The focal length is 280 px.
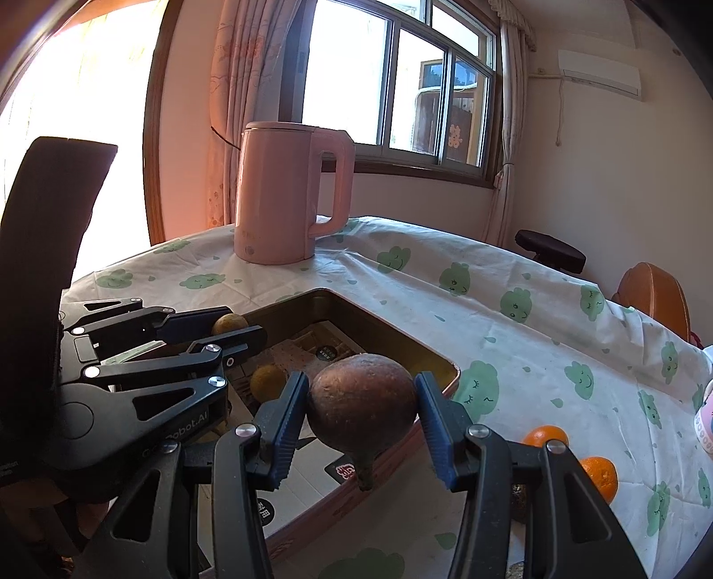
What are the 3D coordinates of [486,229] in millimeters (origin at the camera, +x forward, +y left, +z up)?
(2094, -1083, 664)

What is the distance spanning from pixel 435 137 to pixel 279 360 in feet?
6.035

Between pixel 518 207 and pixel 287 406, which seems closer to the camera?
pixel 287 406

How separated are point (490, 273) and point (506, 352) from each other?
5.09 inches

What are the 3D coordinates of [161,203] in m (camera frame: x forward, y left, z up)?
(0.767, 0.738, 0.384)

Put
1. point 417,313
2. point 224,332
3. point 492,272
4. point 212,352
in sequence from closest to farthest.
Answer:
point 212,352
point 224,332
point 417,313
point 492,272

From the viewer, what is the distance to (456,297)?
0.336 metres

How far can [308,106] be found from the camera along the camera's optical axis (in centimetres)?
98.2

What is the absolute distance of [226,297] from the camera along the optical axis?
30.0 cm

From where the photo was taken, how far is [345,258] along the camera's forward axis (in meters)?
0.407

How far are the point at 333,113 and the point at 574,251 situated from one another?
185.4 centimetres

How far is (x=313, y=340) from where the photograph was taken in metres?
0.249

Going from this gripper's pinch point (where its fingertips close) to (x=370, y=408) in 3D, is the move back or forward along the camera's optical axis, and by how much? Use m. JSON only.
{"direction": "back", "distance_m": 0.037}

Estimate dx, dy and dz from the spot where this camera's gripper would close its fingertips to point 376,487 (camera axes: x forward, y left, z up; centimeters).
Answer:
(0.6, -0.9, -7.0)

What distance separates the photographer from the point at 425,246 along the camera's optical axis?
1.275 ft

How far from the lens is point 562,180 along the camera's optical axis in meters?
1.637

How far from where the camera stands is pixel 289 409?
86 millimetres

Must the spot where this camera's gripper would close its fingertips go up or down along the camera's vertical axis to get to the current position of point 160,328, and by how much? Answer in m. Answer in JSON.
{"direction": "up", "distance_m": 0.024}

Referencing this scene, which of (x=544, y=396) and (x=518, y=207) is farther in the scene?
(x=518, y=207)

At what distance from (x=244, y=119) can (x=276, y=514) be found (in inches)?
40.49

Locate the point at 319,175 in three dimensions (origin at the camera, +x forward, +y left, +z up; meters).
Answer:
(0.373, 0.059, 0.196)

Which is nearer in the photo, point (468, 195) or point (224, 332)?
point (224, 332)

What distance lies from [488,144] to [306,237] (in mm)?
2124

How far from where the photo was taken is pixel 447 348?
0.254 metres

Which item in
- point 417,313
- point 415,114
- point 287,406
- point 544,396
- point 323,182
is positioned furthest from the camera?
point 415,114

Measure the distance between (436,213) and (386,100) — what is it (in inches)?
31.39

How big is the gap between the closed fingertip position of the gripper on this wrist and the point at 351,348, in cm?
11.3
